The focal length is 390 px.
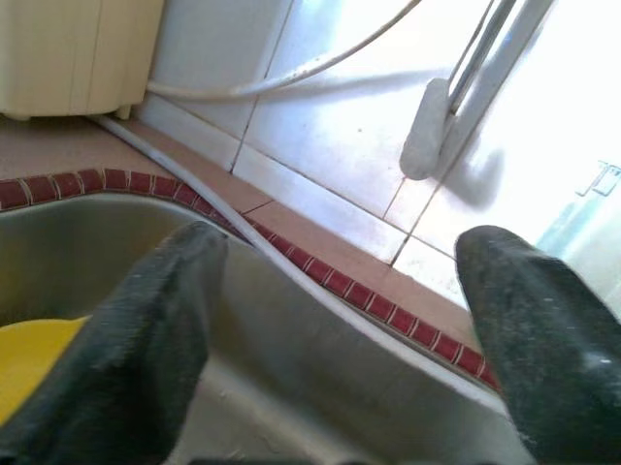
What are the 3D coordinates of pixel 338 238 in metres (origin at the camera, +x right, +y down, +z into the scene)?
(0.027, 0.012, 0.390)

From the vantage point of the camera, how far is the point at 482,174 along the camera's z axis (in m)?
0.339

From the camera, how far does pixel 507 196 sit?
1.106ft

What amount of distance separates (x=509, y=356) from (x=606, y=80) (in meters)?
0.320

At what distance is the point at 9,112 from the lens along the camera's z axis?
27.8 centimetres

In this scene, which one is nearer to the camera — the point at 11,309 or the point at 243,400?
the point at 11,309

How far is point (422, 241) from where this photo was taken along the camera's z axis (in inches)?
14.64

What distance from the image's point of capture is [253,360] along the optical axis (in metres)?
0.349

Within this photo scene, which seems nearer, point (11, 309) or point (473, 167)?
point (11, 309)

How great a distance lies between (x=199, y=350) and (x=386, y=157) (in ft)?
1.016

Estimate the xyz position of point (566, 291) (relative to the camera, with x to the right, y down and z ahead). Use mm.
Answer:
(44, 11, 67)

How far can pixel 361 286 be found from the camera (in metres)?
0.326

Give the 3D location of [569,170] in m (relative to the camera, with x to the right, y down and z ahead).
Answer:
(0.212, -0.046, 0.318)

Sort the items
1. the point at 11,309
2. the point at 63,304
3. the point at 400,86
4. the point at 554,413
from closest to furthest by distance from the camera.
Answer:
the point at 554,413 → the point at 11,309 → the point at 63,304 → the point at 400,86

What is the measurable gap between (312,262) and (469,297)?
0.782ft

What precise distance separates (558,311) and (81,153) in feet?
1.155

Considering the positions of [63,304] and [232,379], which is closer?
[63,304]

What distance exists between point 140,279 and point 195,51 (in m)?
0.383

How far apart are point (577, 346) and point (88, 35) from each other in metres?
0.362

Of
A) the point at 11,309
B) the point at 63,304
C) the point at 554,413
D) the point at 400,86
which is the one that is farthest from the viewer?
the point at 400,86

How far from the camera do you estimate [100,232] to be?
1.006 ft

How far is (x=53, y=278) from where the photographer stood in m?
0.292

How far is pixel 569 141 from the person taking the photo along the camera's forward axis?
31.3 centimetres
